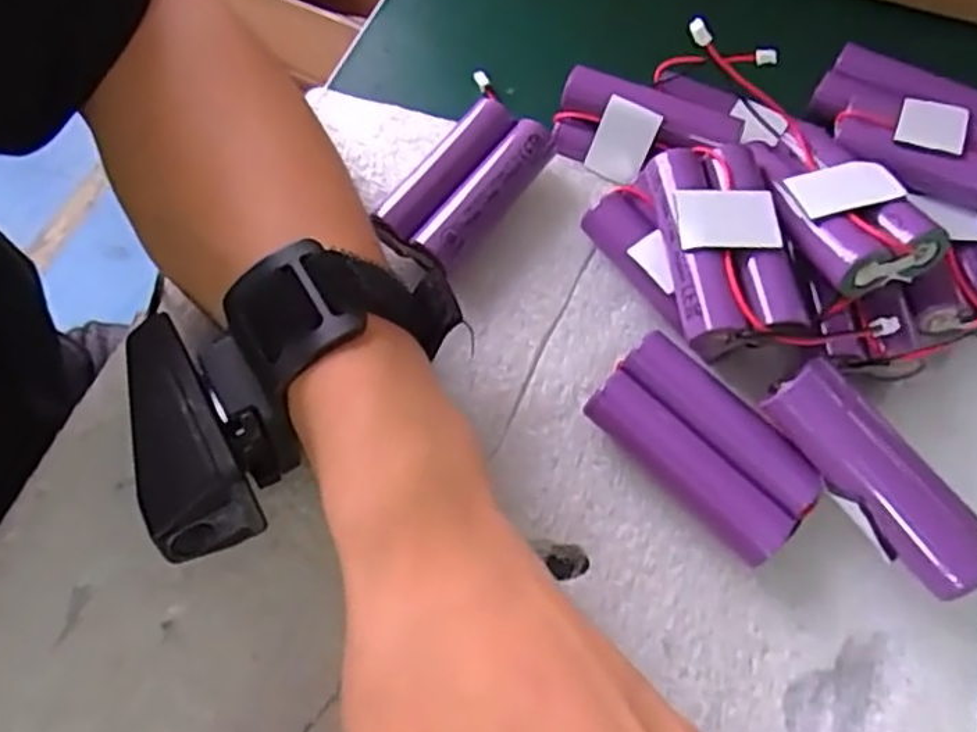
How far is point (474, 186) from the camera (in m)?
0.281
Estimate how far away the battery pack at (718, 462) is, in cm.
24.5
